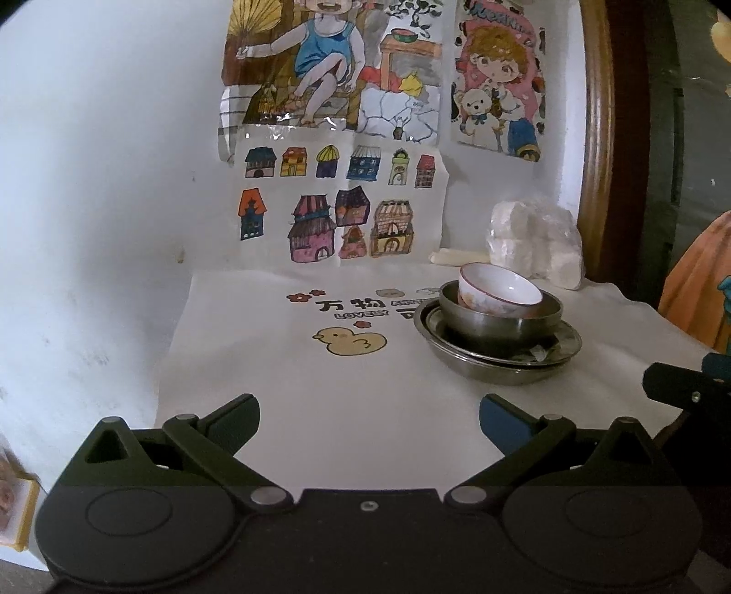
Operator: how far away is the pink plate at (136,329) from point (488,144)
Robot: not in view
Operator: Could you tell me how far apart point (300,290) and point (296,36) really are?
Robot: about 40.4 centimeters
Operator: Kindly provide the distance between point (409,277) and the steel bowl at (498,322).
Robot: about 28.3 centimeters
